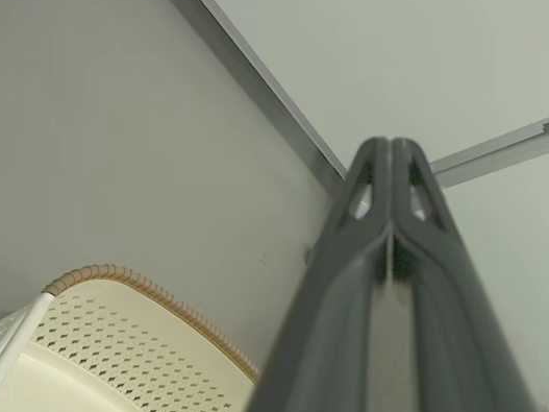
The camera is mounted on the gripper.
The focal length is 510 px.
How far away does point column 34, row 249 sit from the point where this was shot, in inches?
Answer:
That's 23.4 inches.
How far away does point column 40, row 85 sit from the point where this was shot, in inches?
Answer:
That's 25.5 inches.
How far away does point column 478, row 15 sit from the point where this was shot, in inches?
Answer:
That's 29.0 inches.
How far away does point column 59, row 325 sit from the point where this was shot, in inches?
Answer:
That's 20.4 inches.
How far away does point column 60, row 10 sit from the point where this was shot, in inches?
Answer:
That's 27.5 inches.
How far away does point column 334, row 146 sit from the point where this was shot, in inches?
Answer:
That's 39.2 inches.
